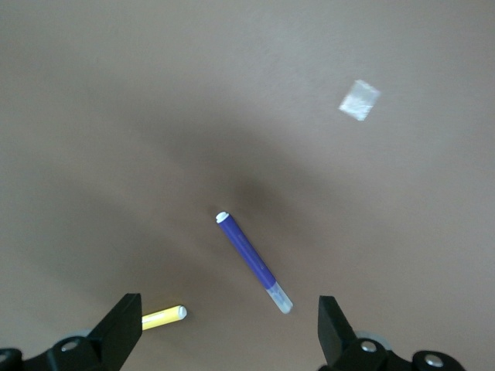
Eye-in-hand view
Q: In the wrist cam, what up/down offset separates the end effector's pointing axis from the purple pen near column 226, row 220? [cm] Number only. Positive means down.
A: -1.7
Q: Right or left: which way to slide the gripper toward the purple pen near column 226, row 220?
A: left
Q: how far do the fingers have to go forward to get to the purple pen near column 226, row 220
[cm] Number only.
A: 14.6
